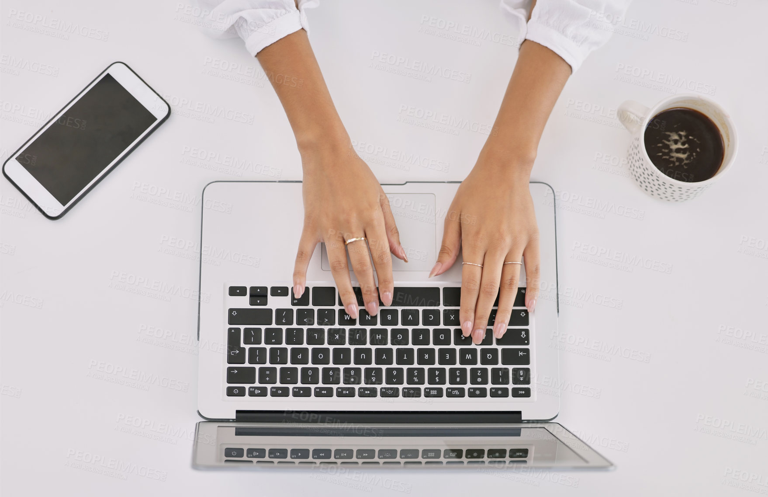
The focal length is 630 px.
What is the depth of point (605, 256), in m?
0.589
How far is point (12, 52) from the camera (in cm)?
60.9
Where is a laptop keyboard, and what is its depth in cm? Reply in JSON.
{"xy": [369, 348], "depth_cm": 55.3}
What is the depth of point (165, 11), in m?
0.612
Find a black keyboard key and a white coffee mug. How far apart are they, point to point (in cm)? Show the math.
Black keyboard key: at (250, 316), depth ≈ 55.8 cm
White coffee mug: at (643, 161), depth ≈ 55.7 cm
Offset in the image plane ≈ 37.4 cm
Depth offset = 55.8 - 55.7 = 0.1 cm
Total distance = √(offset in the image plane² + depth offset²) = √(37.4² + 0.1²) = 37.4 cm
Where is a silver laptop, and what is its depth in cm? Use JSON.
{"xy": [365, 359], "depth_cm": 55.2}
